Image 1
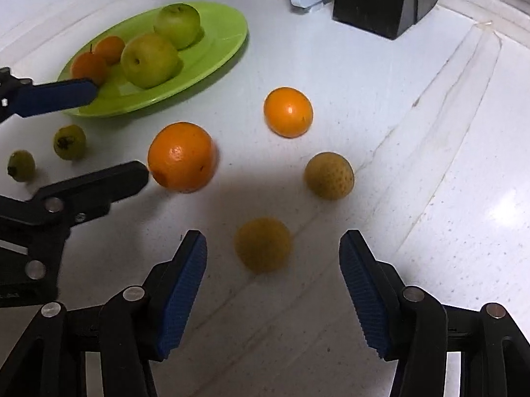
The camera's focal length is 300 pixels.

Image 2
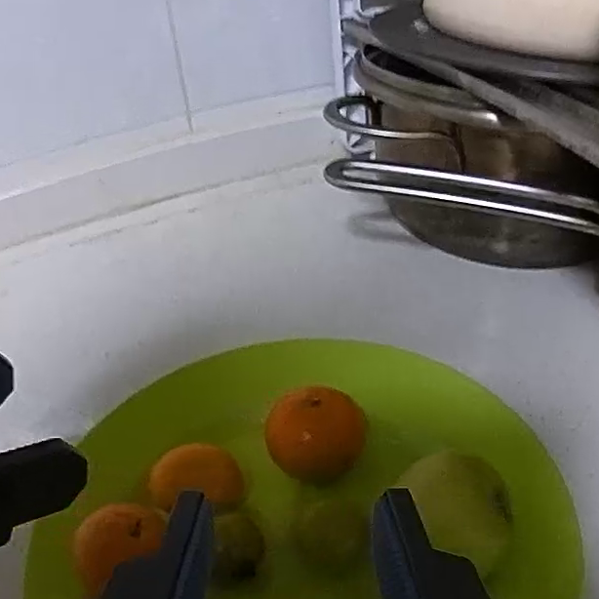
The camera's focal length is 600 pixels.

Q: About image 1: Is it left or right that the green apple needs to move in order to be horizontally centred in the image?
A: Right
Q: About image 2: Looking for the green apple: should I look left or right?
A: Right
